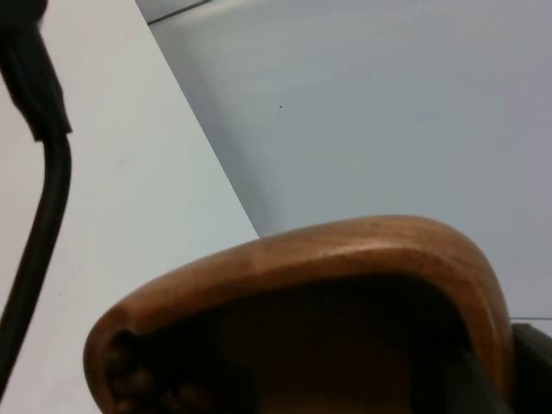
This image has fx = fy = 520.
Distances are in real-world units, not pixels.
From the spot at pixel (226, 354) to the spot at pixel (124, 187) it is 0.33 metres.
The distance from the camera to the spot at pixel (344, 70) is 0.48 metres.
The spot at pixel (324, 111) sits 0.51 metres from the camera.
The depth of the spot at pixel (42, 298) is 0.37 metres.
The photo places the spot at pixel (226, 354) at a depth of 0.13 metres.
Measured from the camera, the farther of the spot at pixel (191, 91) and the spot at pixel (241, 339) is the spot at pixel (191, 91).
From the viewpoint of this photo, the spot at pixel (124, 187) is 0.44 metres away.
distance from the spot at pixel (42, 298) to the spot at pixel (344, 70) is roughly 0.31 metres
